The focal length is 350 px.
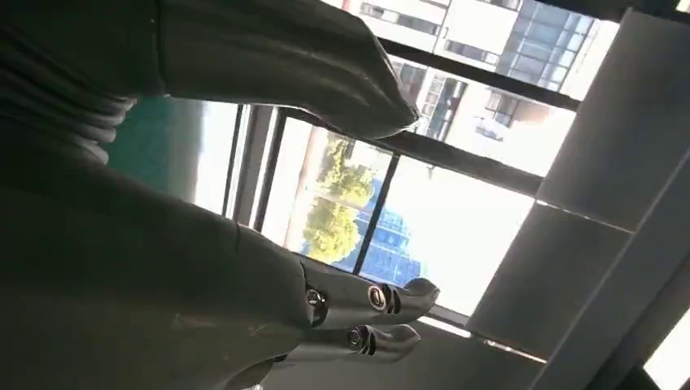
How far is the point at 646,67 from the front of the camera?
7.011ft

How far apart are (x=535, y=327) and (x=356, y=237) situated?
5.247ft

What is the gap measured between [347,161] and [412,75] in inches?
32.45

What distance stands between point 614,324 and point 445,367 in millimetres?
1326

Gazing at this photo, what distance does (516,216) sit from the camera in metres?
2.723

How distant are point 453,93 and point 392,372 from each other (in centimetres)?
240.7

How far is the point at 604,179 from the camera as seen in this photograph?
236.6cm

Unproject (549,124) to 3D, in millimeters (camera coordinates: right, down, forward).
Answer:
(1452, -521, 2500)

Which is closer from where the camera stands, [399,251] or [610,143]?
[610,143]

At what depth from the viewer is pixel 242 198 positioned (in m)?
2.776

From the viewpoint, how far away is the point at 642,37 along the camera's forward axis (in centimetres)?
210.2

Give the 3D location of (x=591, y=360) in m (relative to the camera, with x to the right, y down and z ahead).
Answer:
(1.890, 1.261, 2.692)

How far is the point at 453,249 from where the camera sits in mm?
2914

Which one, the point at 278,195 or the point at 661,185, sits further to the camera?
the point at 278,195

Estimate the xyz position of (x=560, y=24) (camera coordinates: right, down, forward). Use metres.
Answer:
(1.436, -1.163, 2.341)

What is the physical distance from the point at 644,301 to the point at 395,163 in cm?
204.4

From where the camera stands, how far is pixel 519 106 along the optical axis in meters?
2.516

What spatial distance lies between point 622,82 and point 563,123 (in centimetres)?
40.1

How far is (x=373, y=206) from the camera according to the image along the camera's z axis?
2.951 metres

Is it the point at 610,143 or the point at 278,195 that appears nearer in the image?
the point at 610,143

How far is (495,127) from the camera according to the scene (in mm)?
2594
